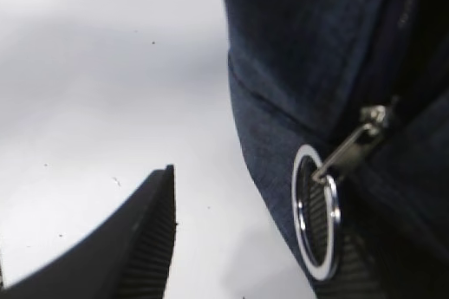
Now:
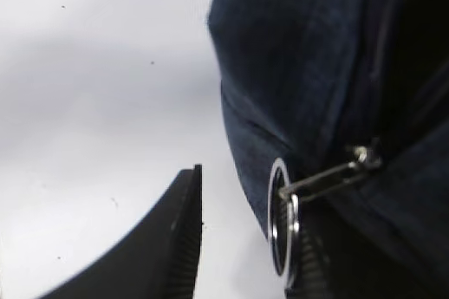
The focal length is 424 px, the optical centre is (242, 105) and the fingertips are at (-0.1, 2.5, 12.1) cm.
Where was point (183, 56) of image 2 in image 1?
[186, 35]
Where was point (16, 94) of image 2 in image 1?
[15, 78]
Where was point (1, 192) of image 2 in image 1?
[0, 172]
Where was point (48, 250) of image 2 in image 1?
[49, 228]
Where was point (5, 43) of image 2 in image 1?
[3, 27]
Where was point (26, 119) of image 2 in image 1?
[25, 101]
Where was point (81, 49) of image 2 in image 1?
[79, 30]
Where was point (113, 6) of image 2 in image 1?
out of view
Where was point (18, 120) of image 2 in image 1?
[17, 102]
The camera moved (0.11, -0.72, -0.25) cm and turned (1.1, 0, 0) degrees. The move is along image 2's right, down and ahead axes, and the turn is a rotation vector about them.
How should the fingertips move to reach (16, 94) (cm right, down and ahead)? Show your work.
In image 1: (15, 78)
Lens distortion: small
Without the rotation = (15, 78) rotated by (-1.1, 0, 0) degrees = (15, 86)
Parallax in y = 86 - 94 = -8 px, too small to triangulate
Depth by eye ≈ 26.0 cm
Right of the camera ≈ -13.7 cm
Down from the camera ≈ -0.6 cm
Offset = (right, down, depth) - fingertips = (-13.7, -0.6, 26.0) - (-0.1, 2.5, 12.1) = (-13.6, -3.1, 13.9) cm
Between the fingers? no
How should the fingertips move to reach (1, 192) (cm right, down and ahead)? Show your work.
In image 1: (0, 172)
Lens distortion: small
Without the rotation = (0, 172) rotated by (-1.1, 0, 0) degrees = (-1, 180)
Parallax in y = 180 - 192 = -12 px
Pixels from centre = 180 - 105 = 75 px
Depth = (focal length · move down - pixels from centre · move ahead) / parallax = (424 · (-0.72) - 75 · (-0.25)) / (-12) = (-305.28 - (-18.75)) / (-12) = -286.53 / (-12) = 23.9 cm
Right of the camera ≈ -13.5 cm
Down from the camera ≈ 4.8 cm
Offset = (right, down, depth) - fingertips = (-13.5, 4.8, 23.9) - (-0.1, 2.5, 12.1) = (-13.4, 2.3, 11.8) cm
Between the fingers? no
